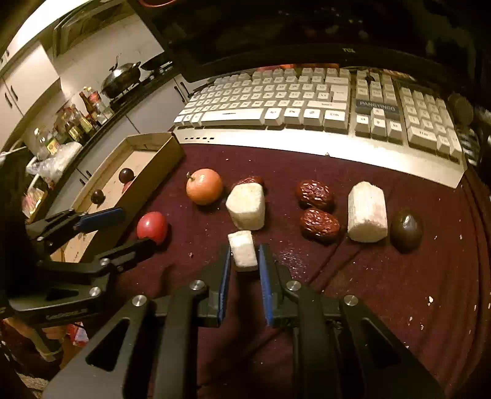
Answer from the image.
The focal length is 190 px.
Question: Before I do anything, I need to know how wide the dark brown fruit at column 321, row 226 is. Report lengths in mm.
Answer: 19 millimetres

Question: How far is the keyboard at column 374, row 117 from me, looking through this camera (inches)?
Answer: 5.5 inches

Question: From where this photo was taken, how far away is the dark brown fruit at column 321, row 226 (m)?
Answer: 0.112 metres

